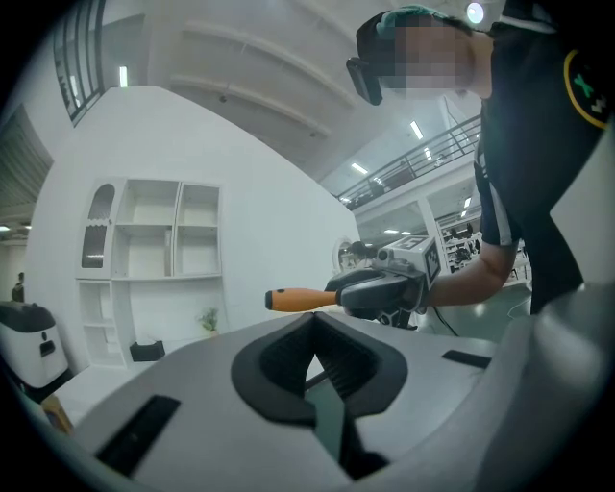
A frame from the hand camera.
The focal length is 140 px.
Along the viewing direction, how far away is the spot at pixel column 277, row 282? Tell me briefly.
About 1.30 meters.

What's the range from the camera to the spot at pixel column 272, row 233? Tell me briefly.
1.42 meters or so.

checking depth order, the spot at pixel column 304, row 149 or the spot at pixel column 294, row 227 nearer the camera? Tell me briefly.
The spot at pixel column 294, row 227 is nearer.

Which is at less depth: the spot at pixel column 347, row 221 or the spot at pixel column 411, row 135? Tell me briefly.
Should be the spot at pixel column 347, row 221.

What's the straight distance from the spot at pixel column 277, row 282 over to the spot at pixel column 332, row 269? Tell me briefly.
My estimate is 0.82 meters.

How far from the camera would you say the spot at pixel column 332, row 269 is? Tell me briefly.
1.85 meters from the camera.

